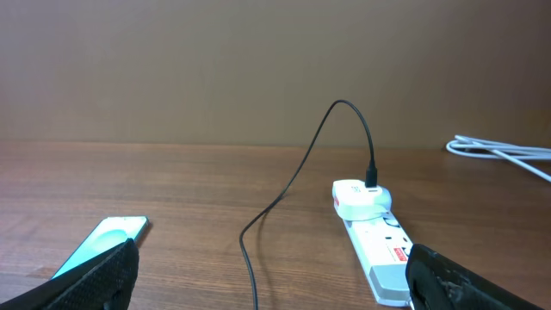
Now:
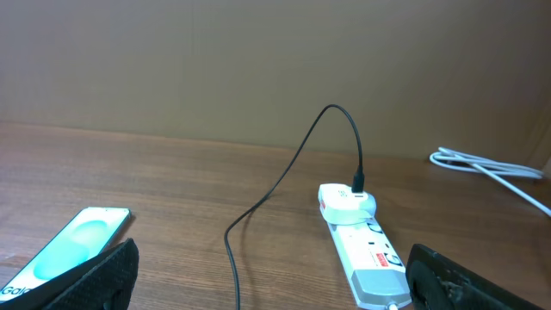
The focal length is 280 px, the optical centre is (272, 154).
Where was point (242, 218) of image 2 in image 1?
[256, 219]
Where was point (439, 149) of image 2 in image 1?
[456, 137]
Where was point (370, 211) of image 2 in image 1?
[385, 205]
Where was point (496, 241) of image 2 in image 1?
[522, 229]
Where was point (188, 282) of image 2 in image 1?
[207, 286]
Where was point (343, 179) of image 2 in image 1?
[358, 174]
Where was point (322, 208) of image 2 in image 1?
[336, 205]
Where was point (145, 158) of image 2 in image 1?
[160, 166]
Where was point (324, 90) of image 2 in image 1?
[331, 86]
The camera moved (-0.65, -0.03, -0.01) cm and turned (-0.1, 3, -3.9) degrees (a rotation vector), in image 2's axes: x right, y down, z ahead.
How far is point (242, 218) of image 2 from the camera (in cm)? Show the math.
In image 1: (256, 219)
Lens distortion: small
Corrected for the turn = (256, 219) rotated by (0.1, -3, 3.9) degrees = (237, 217)
Disparity in x = 237 - 242 = -5 px, too small to triangulate
Estimated depth ≈ 40.6 cm
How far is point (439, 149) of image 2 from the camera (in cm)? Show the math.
In image 1: (456, 137)
Lens distortion: small
Corrected for the turn = (456, 137) rotated by (0.1, -3, 3.9) degrees = (436, 149)
Disparity in x = 436 - 439 = -3 px, too small to triangulate
Estimated depth ≈ 61.5 cm
